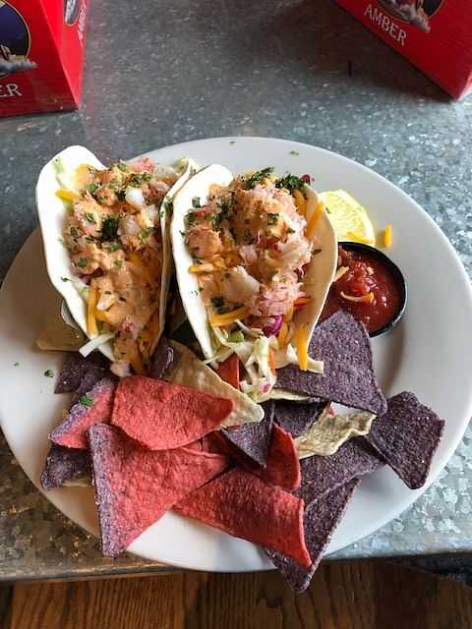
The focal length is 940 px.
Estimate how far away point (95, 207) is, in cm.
52.6
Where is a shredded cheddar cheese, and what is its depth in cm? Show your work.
Location: (91, 310)
Endpoints: (91, 335), (92, 280)
Apparent size = √((92 - 91)² + (335 - 280)²) = 55 px
Physical size ≈ 3.0 cm
Distance from the camera = focal length × physical size / apparent size = 940 × 3.0 / 55 = 51.3 cm
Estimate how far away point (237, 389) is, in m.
0.503
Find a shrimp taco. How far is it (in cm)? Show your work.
Location: (253, 269)
Endpoints: (239, 175), (270, 395)
Apparent size = √((270 - 239)² + (395 - 175)²) = 222 px
Physical size ≈ 12.2 cm
Distance from the camera = focal length × physical size / apparent size = 940 × 12.2 / 222 = 51.7 cm
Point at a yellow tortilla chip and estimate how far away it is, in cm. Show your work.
Location: (211, 385)
Endpoints: (170, 343), (260, 421)
Apparent size = √((260 - 170)² + (421 - 343)²) = 119 px
Physical size ≈ 6.4 cm
Distance from the camera = focal length × physical size / apparent size = 940 × 6.4 / 119 = 50.6 cm
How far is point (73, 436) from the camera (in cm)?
49.4
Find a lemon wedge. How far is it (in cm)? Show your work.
Location: (348, 217)
Endpoints: (326, 192), (373, 246)
Apparent size = √((373 - 326)² + (246 - 192)²) = 72 px
Physical size ≈ 4.4 cm
Distance from the camera = focal length × physical size / apparent size = 940 × 4.4 / 72 = 57.4 cm
